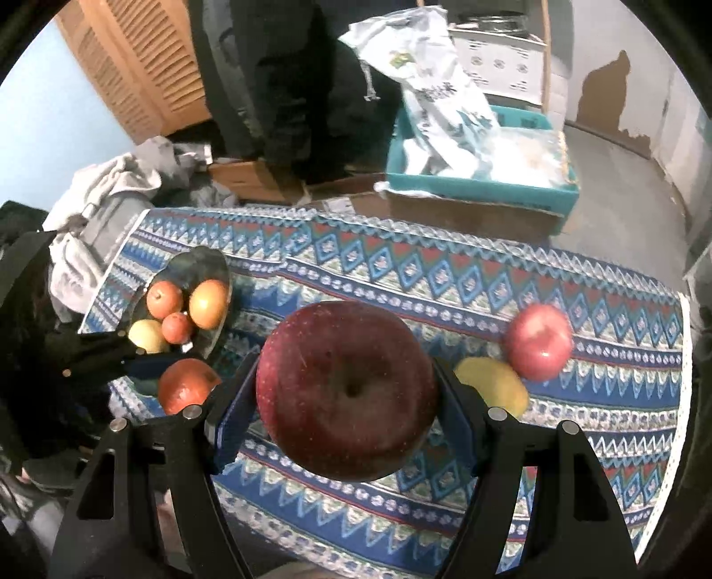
<question>Please tell me whether the orange at (187, 385) or the lighter red apple at (539, 341) is farther from the camera.</question>
<answer>The lighter red apple</answer>
<question>What's the distance from my viewpoint to the dark red apple at (345, 392)?</question>
<answer>8.1 cm</answer>
<question>Length of the straight line joining the yellow fruit at (494, 385) and the orange at (187, 385)?</question>
<answer>22.4 cm</answer>
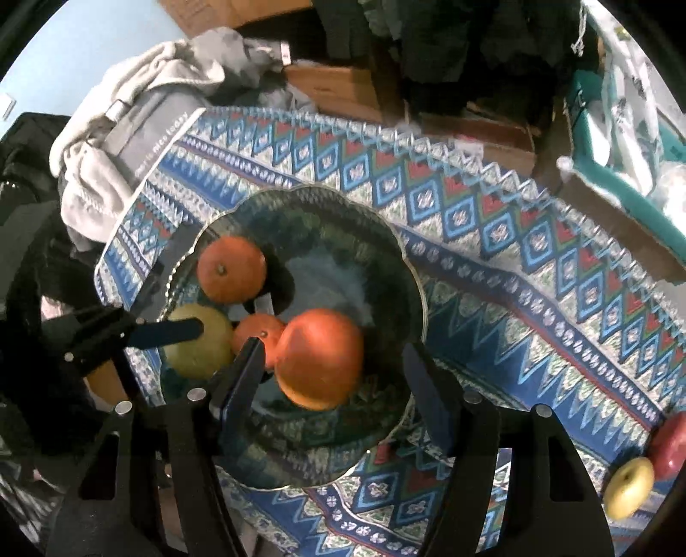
<question>Please tell me whether the point at (261, 271) or the point at (307, 312) is farther from the camera.</question>
<answer>The point at (261, 271)</answer>
<question>What's the distance from my viewpoint to the point at (335, 303)?</question>
<answer>21.9 cm</answer>
<question>Length of the straight line joining the point at (335, 303) and the point at (246, 264)?</question>
<answer>8.2 cm</answer>
